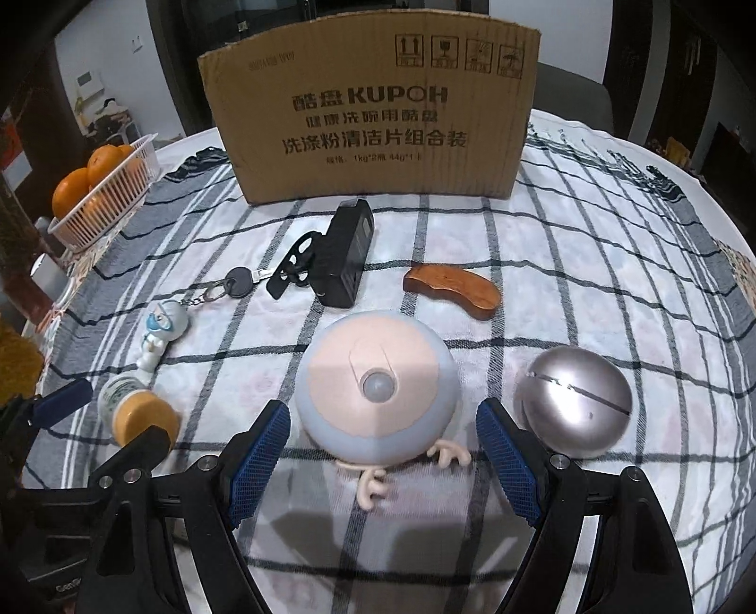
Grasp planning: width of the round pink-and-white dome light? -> I'd estimate 6.7 cm.
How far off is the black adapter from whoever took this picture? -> It's about 15.3 cm away.
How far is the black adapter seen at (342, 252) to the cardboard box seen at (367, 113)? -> I get 10.4 cm.
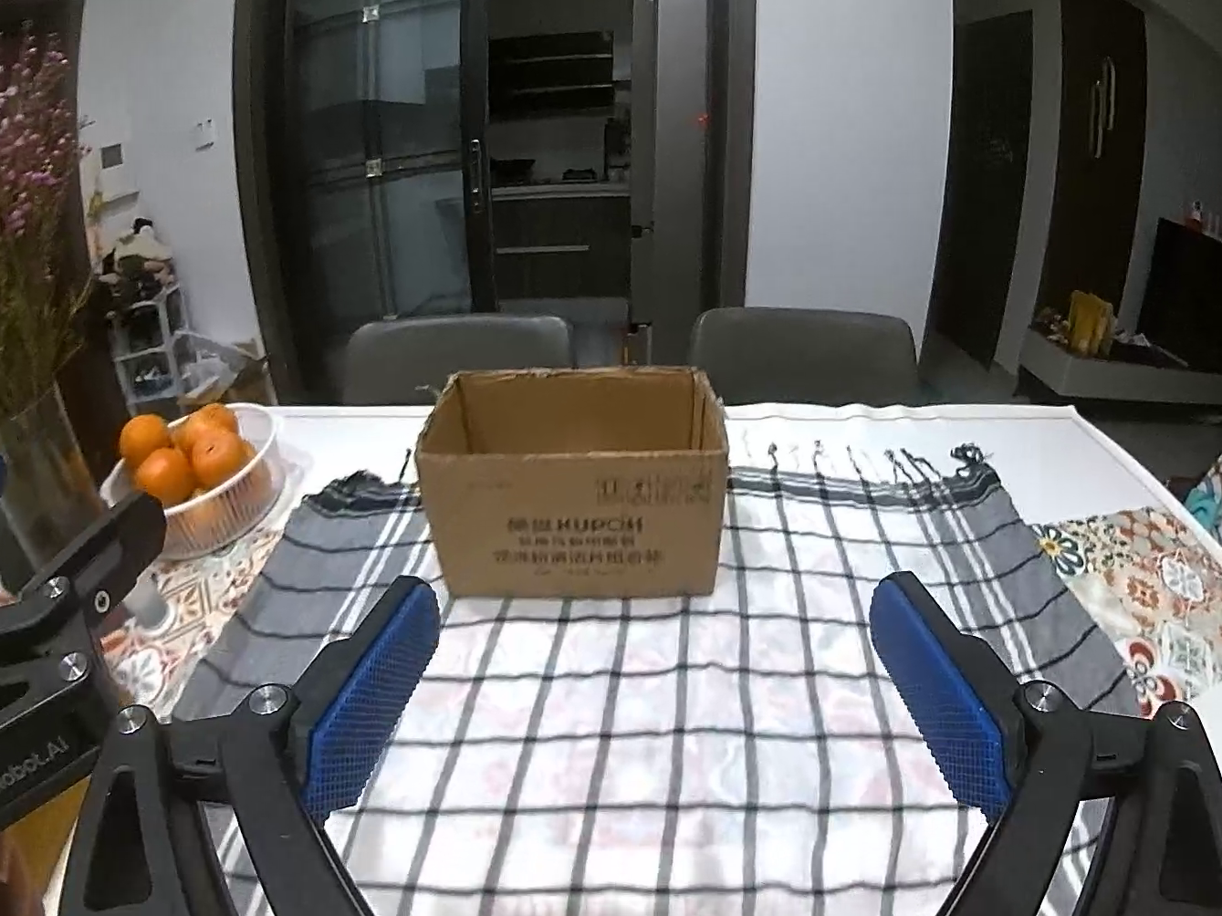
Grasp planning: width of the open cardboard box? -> I'd estimate 23.0 cm.
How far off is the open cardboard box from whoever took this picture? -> It's about 40.3 cm away.
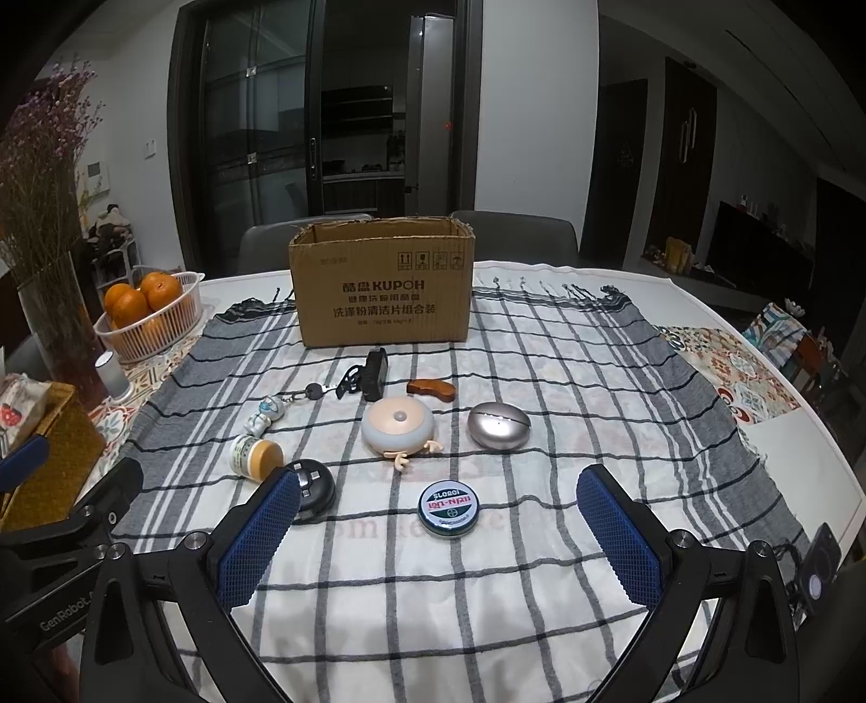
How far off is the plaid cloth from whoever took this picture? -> It's about 40.9 cm away.
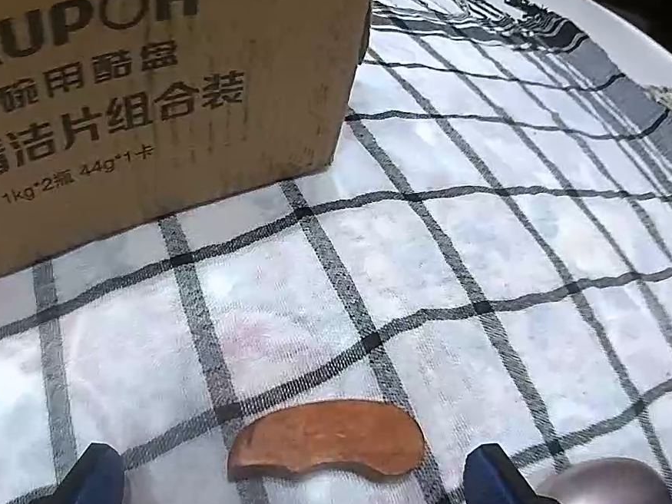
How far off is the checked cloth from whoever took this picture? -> It's about 17.9 cm away.
